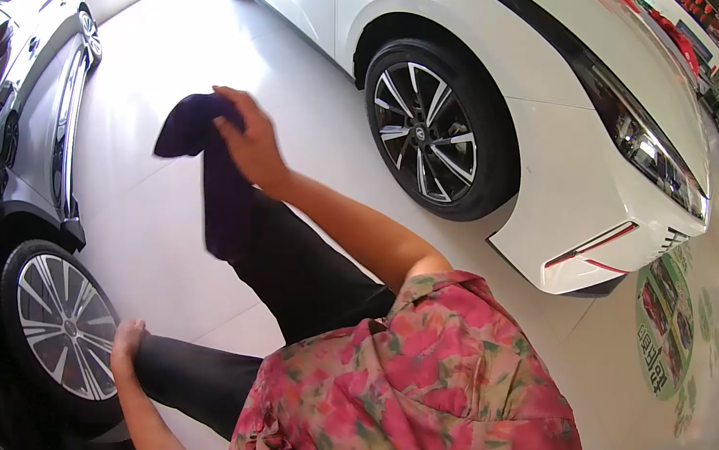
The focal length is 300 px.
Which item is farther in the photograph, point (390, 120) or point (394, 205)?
point (394, 205)

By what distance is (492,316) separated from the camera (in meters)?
0.250

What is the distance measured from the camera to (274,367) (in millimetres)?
368

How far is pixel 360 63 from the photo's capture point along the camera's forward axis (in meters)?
0.926

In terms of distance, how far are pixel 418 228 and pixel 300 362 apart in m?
1.004

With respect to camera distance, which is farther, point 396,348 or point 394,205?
point 394,205

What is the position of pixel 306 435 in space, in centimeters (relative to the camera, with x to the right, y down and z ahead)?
(-4.9, 18.6, 21.1)

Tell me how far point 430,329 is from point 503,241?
611mm

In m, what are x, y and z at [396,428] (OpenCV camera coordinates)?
(0.023, 0.132, 0.158)

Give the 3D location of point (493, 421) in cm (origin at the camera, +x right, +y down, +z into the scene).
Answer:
(8.8, 12.8, 14.8)

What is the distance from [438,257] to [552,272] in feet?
1.793

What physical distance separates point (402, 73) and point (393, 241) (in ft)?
2.065

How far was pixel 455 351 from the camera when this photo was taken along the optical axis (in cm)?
20.5

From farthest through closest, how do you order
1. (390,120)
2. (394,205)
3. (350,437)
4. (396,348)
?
(394,205), (390,120), (396,348), (350,437)

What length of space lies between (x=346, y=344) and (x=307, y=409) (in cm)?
9.3

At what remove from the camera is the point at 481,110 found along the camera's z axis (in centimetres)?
60.2

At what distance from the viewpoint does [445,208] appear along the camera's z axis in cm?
94.5

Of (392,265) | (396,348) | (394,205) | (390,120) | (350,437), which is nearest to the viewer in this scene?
(350,437)

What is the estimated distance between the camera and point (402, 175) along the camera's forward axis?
3.620 feet

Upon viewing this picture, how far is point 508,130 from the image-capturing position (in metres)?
0.547

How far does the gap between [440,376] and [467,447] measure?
0.208 ft

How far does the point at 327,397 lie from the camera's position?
0.236m

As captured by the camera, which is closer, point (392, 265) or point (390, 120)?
point (392, 265)
